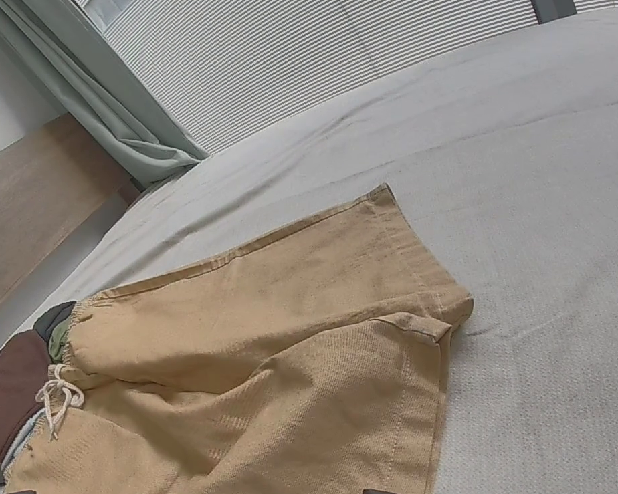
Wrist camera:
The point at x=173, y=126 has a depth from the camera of 120.6 cm.
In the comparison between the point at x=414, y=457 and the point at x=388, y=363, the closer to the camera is the point at x=414, y=457.
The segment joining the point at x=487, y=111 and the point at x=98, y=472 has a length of 63.6 cm.
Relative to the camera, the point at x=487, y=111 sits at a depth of 48.4 cm.
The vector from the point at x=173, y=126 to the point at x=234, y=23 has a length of 41.9 cm.
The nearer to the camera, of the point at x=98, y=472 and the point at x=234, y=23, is the point at x=98, y=472.
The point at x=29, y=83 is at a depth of 105.6 cm.
